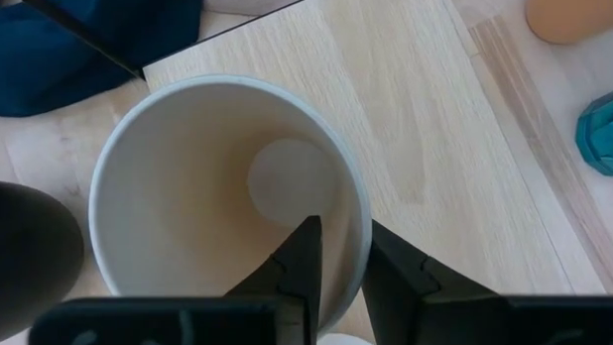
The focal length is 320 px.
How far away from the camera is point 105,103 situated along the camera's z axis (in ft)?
0.89

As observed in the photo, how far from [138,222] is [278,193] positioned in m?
0.08

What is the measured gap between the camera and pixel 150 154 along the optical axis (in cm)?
10.1

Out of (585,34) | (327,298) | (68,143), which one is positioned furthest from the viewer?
(68,143)

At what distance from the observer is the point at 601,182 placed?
0.752 feet

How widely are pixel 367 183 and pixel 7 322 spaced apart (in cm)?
22.8

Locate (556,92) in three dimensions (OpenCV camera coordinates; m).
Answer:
(0.189, -0.060, 0.238)

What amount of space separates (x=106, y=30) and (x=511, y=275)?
1.017ft

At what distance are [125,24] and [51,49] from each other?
54 mm

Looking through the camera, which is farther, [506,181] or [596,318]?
[506,181]

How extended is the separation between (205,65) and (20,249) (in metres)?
0.16

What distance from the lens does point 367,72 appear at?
205 millimetres

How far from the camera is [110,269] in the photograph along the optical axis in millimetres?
95

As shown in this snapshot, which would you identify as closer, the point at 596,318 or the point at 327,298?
the point at 596,318

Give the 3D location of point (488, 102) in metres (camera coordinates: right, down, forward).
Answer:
(0.113, -0.043, 0.196)

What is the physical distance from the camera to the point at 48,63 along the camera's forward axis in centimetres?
23.3

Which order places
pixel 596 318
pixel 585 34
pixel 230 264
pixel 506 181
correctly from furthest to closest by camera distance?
pixel 585 34, pixel 506 181, pixel 230 264, pixel 596 318

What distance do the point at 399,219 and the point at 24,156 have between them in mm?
310

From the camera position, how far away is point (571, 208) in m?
0.23

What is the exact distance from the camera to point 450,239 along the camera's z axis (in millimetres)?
192

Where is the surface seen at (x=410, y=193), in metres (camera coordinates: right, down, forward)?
(0.064, 0.013, 0.196)

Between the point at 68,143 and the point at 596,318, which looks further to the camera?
the point at 68,143

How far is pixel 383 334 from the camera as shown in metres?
0.08
